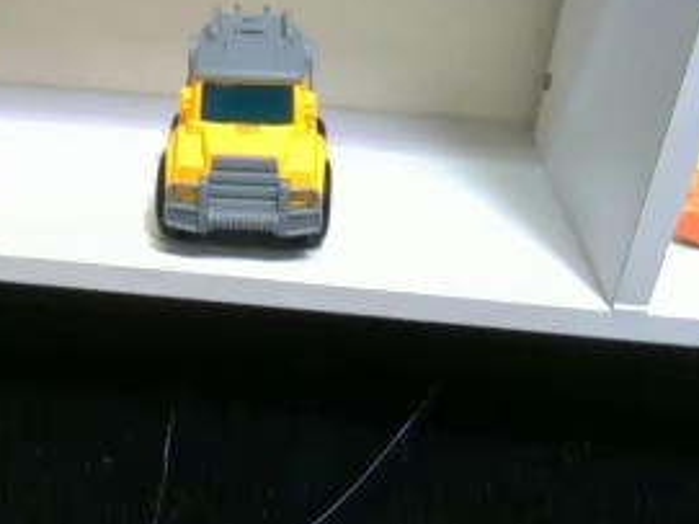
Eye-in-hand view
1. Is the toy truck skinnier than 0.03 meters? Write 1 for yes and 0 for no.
0
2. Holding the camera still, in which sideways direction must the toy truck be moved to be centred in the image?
right
